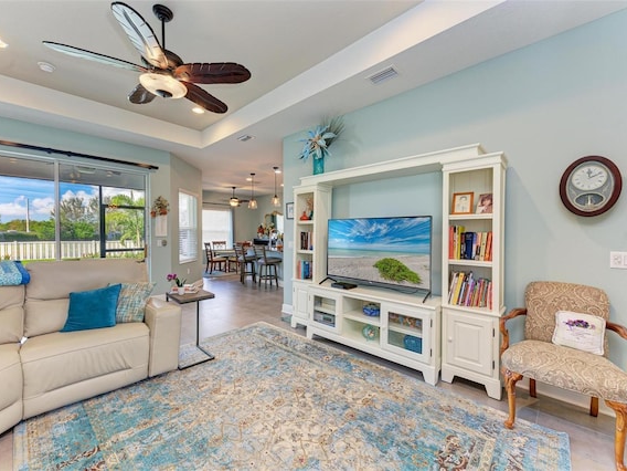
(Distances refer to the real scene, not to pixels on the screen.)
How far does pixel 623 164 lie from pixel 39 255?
6526mm

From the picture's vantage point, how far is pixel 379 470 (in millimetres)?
1515

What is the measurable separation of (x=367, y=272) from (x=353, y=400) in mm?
1324

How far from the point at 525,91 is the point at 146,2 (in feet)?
10.4

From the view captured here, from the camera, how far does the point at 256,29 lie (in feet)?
8.15

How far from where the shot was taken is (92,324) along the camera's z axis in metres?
2.30

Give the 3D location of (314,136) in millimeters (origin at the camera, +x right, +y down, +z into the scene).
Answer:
(7, -1252, 3518)

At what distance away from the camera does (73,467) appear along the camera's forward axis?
4.94ft

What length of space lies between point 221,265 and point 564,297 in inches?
377

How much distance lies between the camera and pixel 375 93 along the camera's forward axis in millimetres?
3038

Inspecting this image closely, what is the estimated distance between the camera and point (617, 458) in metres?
1.53

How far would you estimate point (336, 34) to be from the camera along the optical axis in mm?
2564

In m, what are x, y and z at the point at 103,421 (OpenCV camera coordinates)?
(-1.44, 1.27, 1.88)

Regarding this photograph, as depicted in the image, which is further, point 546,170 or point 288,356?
point 288,356

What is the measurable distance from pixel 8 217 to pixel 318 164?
4297mm

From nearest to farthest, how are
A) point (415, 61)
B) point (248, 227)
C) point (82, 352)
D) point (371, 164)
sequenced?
point (82, 352) < point (415, 61) < point (371, 164) < point (248, 227)

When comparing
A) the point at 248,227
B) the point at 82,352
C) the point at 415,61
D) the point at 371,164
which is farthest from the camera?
the point at 248,227

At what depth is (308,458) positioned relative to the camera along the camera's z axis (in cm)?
159

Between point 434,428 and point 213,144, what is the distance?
190 inches

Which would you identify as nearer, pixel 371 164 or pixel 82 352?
pixel 82 352

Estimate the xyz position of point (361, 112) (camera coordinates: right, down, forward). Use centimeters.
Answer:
(59, -151, 341)

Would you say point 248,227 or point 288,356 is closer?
point 288,356

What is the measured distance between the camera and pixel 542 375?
1731 millimetres
